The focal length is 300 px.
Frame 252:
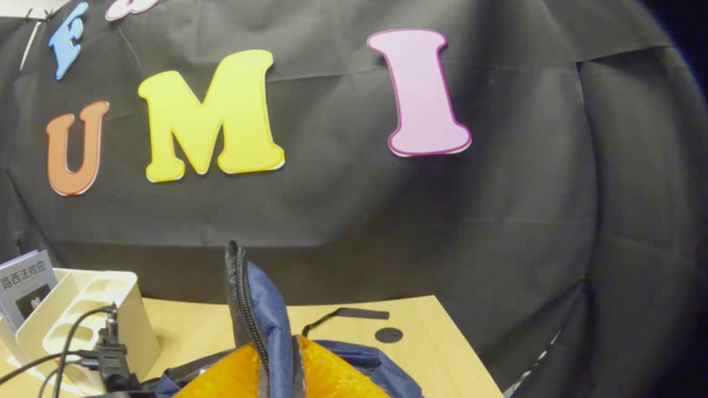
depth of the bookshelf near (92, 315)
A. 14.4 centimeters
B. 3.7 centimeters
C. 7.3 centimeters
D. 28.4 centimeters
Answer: D
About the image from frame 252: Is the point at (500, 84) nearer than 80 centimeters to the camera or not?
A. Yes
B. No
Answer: A
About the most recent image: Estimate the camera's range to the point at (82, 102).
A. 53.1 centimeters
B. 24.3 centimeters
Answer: A
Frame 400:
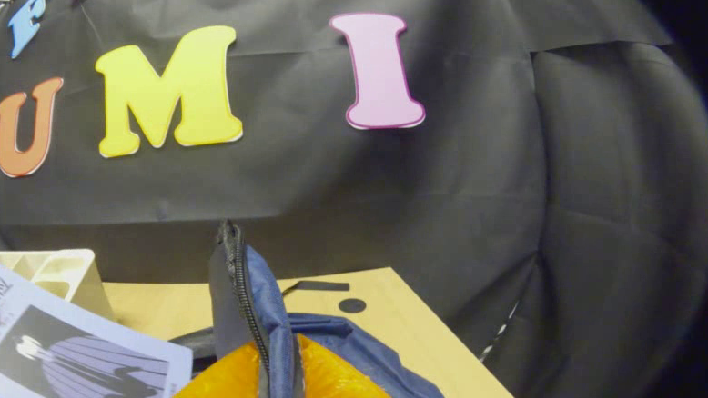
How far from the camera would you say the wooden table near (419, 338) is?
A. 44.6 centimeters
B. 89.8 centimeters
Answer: A
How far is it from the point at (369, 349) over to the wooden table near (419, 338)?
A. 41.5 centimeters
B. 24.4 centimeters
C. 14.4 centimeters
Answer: C
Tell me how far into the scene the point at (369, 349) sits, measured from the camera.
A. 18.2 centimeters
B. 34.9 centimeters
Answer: B
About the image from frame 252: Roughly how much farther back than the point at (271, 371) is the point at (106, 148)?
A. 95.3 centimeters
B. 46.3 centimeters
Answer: B
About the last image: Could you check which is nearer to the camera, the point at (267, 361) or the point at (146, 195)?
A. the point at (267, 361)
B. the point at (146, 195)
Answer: A
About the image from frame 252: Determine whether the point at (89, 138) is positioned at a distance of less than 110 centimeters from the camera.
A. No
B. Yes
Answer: B
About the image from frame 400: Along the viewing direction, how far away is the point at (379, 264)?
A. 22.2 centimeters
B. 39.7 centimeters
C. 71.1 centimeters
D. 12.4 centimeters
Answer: C
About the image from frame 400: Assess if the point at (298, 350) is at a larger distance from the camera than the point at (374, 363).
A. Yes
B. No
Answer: B
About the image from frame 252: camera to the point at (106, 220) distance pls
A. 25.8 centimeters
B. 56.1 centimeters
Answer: B
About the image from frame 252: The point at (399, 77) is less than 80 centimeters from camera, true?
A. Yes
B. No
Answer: A
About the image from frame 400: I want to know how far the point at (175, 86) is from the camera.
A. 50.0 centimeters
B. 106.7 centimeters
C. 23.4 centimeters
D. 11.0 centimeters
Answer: A
